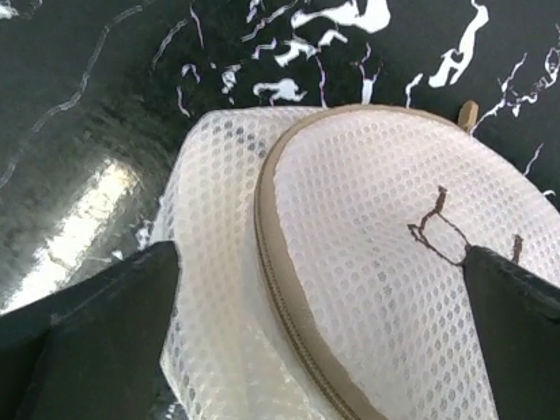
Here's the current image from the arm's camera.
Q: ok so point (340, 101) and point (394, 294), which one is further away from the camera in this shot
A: point (340, 101)
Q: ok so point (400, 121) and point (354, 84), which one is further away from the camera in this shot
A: point (354, 84)
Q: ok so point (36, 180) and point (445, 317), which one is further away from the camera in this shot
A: point (36, 180)
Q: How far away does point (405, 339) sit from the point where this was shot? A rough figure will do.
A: around 15 centimetres
